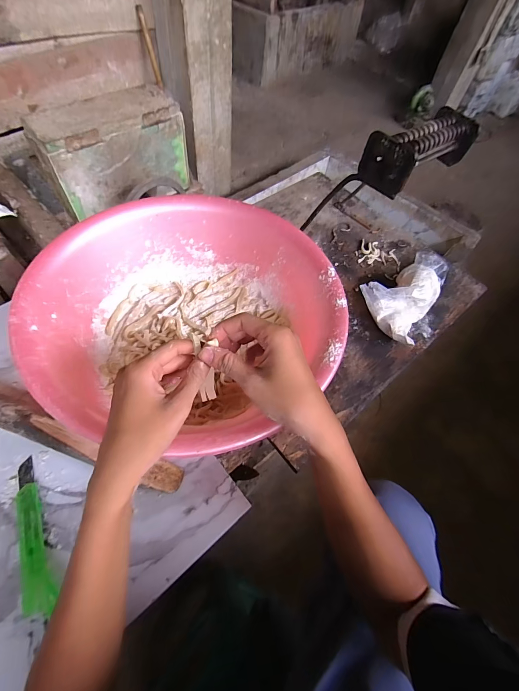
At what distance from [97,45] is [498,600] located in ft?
9.24

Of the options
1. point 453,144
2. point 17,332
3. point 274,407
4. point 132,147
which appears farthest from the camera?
point 132,147

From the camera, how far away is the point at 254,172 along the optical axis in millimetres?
2166

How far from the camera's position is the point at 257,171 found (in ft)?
7.10

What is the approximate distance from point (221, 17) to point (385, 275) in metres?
1.43

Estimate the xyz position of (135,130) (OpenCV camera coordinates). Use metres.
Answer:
(-0.300, -0.521, 0.739)

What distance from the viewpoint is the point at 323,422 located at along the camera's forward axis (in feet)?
0.90

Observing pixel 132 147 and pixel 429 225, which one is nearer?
pixel 132 147

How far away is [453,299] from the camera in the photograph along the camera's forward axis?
1.963ft

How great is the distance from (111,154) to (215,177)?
1.18 m

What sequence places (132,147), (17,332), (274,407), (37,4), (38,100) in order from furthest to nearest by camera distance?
(38,100), (37,4), (132,147), (17,332), (274,407)

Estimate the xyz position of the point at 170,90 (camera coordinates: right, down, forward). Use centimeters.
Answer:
(-42.4, -122.3, 145.6)

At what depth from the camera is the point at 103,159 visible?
2.420ft

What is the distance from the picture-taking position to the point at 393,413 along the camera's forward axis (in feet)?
4.56

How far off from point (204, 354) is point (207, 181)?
1.77 meters

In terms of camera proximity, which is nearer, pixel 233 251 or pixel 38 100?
pixel 233 251

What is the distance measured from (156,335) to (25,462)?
227 millimetres

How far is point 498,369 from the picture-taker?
1.36 metres

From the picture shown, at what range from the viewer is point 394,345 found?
1.743ft

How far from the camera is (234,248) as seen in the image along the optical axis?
1.810ft

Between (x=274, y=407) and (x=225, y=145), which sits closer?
(x=274, y=407)

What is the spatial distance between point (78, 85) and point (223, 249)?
134.2 centimetres

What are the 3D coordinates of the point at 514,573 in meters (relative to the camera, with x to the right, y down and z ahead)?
(1.023, 0.911, 1.273)
